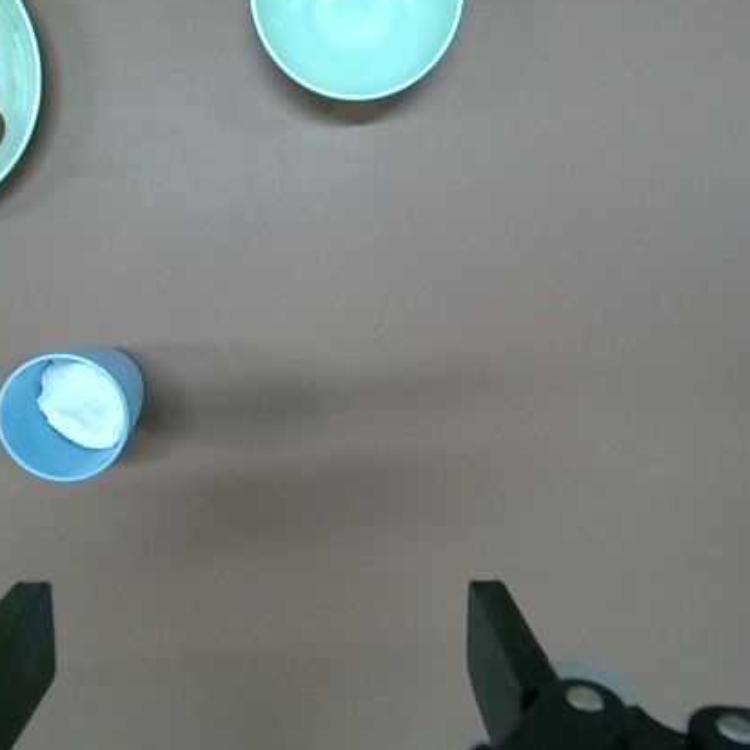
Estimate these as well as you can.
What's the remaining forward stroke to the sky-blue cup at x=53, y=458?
0.286 m

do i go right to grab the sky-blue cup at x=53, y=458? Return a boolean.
False

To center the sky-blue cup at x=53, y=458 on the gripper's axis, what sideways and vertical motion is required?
0.154 m to the left / 0.045 m down

